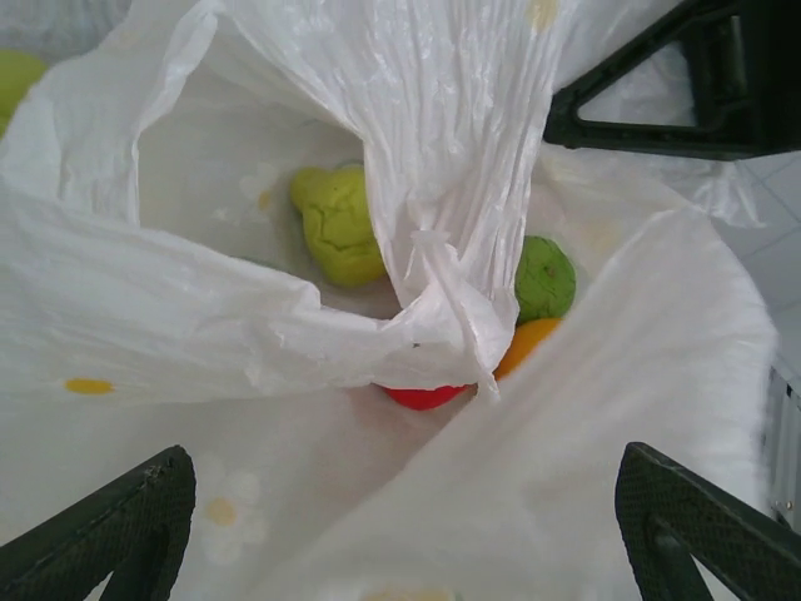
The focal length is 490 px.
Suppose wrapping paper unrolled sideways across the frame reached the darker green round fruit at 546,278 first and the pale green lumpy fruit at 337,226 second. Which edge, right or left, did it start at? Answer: right
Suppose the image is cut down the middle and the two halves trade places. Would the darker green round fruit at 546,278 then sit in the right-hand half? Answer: no
